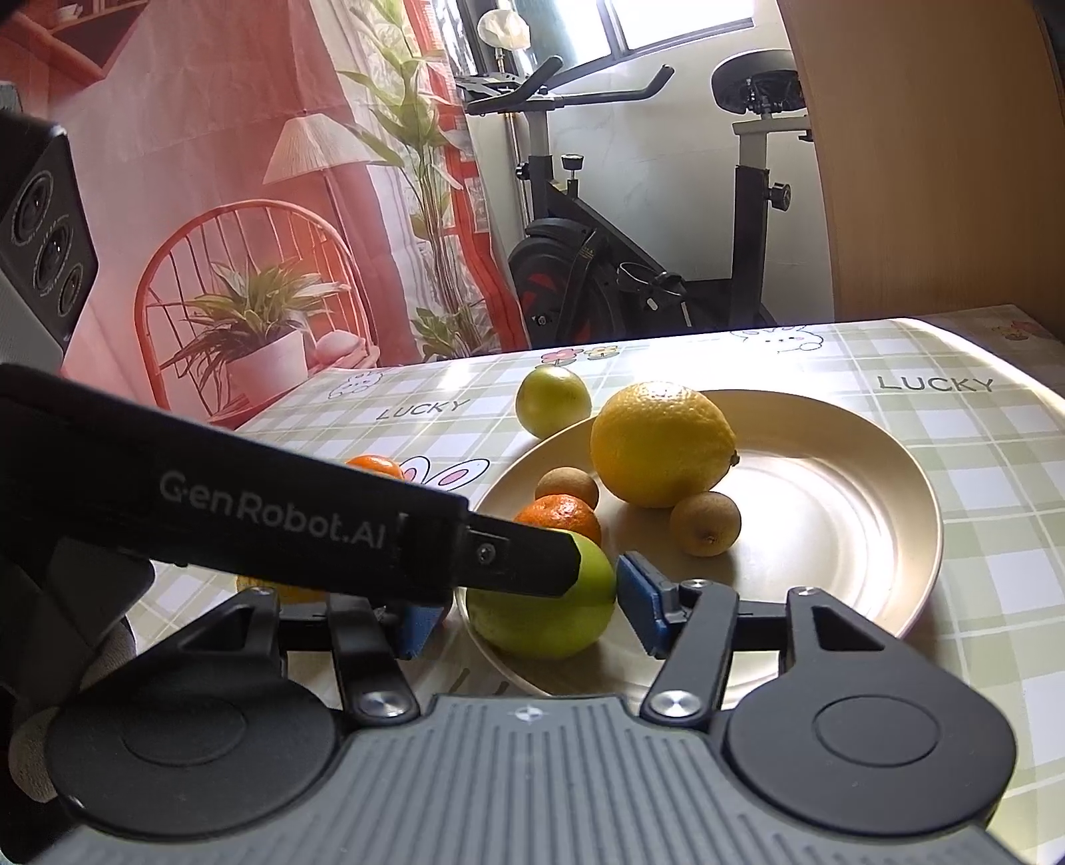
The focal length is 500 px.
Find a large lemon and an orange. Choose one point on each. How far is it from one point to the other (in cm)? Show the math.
Large lemon: pixel (663, 442), depth: about 19.2 cm
Orange: pixel (552, 512), depth: about 18.7 cm
Gap across the image: about 5.1 cm
Depth gap = 19.2 - 18.7 = 0.5 cm
Distance = sqrt(gap across the image^2 + depth gap^2) = sqrt(5.1^2 + 0.5^2) = 5.1 cm
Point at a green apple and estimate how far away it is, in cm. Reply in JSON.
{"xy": [552, 629], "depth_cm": 12.8}
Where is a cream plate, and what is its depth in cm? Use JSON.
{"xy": [841, 512], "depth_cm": 17.8}
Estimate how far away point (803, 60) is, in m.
0.347
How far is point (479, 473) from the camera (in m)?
0.306
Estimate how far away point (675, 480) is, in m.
0.193
